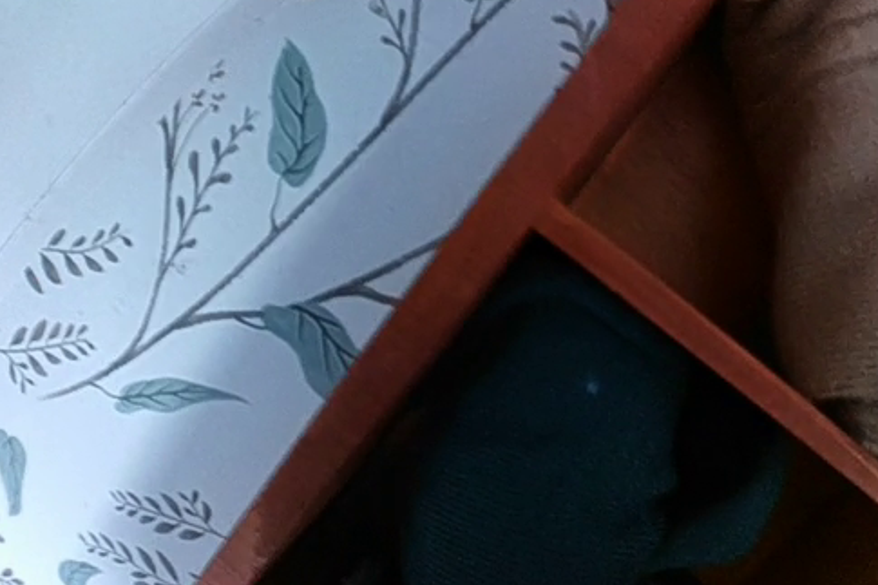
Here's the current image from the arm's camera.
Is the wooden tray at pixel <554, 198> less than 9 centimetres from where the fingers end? Yes
